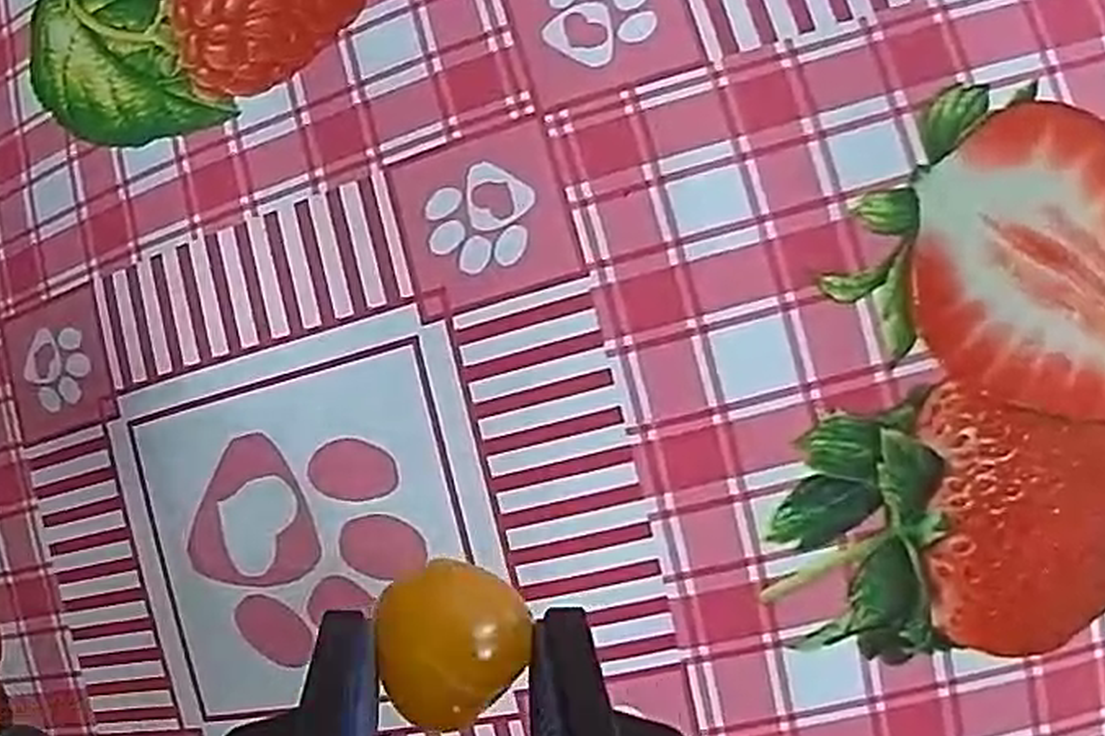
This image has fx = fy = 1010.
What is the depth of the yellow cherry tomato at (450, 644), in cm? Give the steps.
Actual span: about 1.9 cm
Opposite edges: (394, 581), (497, 697)
Span in pixels = sqrt((497 - 394)^2 + (697 - 581)^2) = 155 px
Depth = focal length * actual span / span in pixels = 1010 * 1.9 / 155 = 12.4 cm
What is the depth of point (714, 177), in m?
0.16
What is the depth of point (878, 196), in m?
0.15
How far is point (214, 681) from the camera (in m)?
0.19
